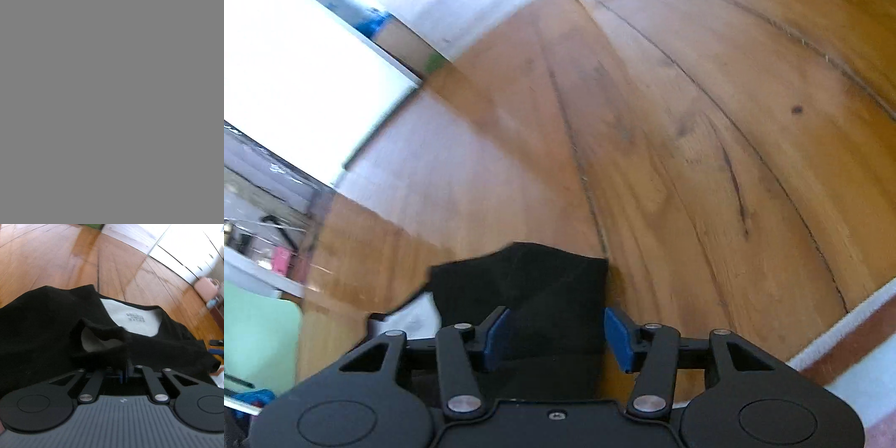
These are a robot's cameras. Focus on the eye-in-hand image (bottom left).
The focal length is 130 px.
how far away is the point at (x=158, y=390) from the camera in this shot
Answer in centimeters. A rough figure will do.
I'd say 7 cm.
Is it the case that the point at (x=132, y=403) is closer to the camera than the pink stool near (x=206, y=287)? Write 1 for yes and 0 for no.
1
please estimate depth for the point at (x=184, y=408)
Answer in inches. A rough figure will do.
The camera is 2 in from the point at (x=184, y=408).
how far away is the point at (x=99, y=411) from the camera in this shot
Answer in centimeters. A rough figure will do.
About 5 cm from the camera.
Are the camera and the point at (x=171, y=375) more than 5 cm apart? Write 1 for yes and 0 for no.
1
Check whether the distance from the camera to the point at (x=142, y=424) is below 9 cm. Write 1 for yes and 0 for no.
1
